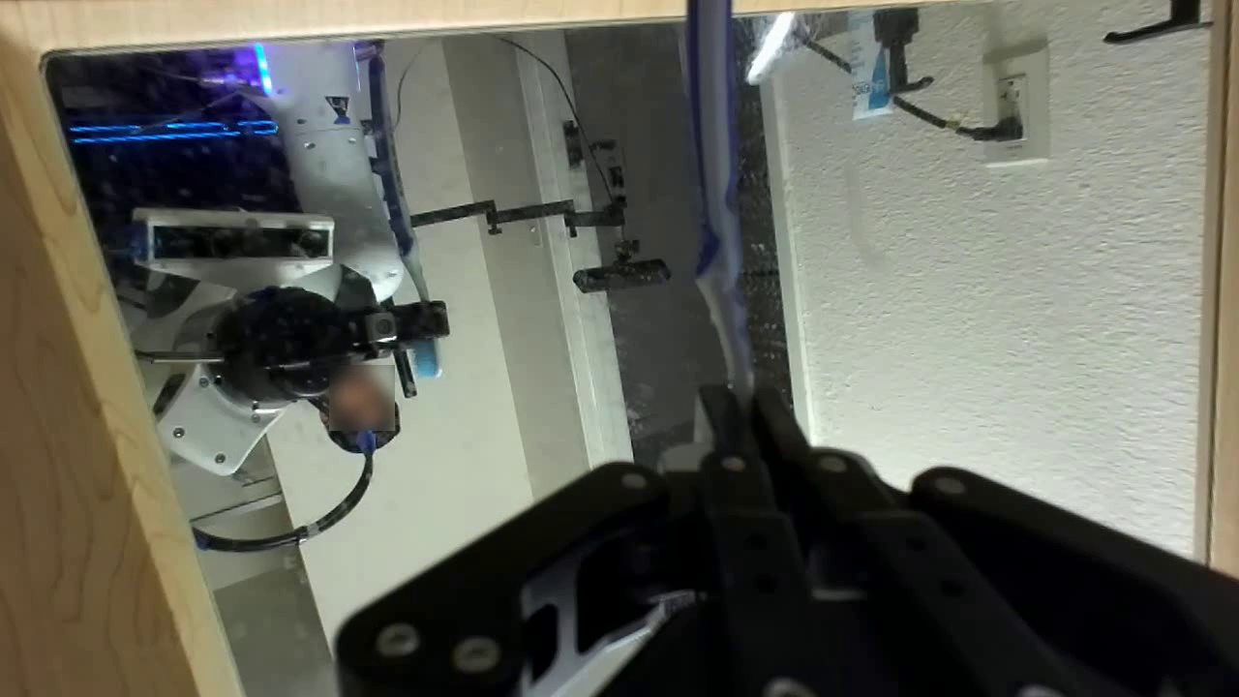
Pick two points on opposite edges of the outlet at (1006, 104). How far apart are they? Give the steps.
True size ≈ 6.5 cm
Opposite edges: (984, 105), (1048, 104)
Size in the image = √((1048 - 984)² + (105 - 104)²) = 64 px
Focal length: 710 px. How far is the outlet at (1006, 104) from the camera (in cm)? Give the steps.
Distance = focal length × true size / size in the image = 710 × 6.5 / 64 = 72.1 cm
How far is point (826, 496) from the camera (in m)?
0.119
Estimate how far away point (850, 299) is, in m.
1.045
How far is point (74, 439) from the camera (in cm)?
21.3
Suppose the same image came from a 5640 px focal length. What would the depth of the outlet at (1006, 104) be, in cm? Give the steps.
Distance = focal length × true size / size in the image = 5640 × 6.5 / 64 = 572.8 cm
